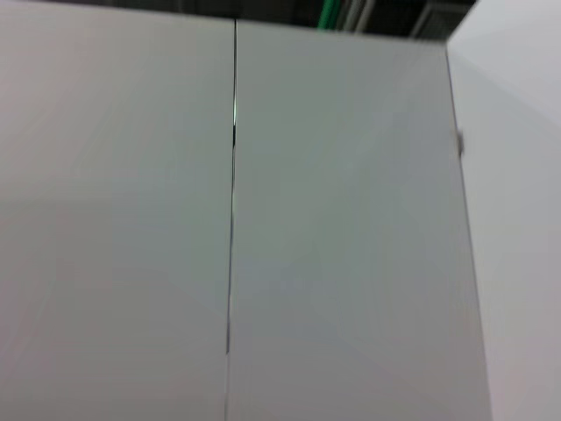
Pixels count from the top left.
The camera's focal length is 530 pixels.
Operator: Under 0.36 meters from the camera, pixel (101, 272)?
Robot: No.
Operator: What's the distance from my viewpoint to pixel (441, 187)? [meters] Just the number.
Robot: 0.93
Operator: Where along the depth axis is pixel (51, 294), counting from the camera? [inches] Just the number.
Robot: 29
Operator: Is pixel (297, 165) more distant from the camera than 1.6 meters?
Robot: No.
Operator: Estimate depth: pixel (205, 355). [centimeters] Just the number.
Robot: 75
